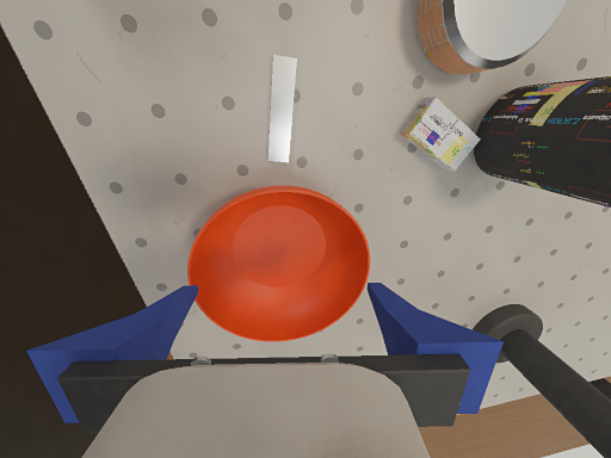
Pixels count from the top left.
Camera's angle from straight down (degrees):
27
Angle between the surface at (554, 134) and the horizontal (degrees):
90
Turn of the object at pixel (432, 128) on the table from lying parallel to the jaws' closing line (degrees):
33
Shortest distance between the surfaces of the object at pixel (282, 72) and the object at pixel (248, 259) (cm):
2.3
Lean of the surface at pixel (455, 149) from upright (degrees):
90
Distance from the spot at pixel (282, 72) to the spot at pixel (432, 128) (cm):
11.9
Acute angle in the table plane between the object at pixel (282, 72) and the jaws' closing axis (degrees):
83
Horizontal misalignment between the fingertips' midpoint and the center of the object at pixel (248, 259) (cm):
3.3
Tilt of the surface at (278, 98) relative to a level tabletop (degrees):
0
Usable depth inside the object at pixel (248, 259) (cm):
4.3
